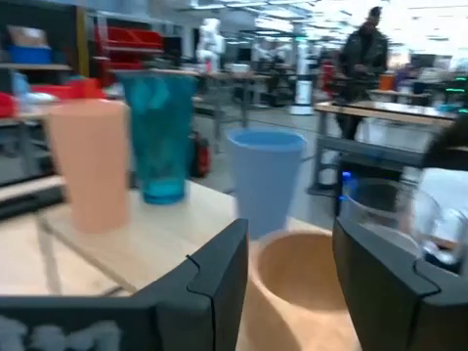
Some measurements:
Q1. What's the approach-axis offset to the wooden mug at (287,247) from the fingertips, in centimeters? Number only.
A1. 9.3

Q2. Up or down, and how much, to bring the fingers in line with the wooden mug at (287,247) in the wrist camera picture, in centimeters?
A2. down by 6.8

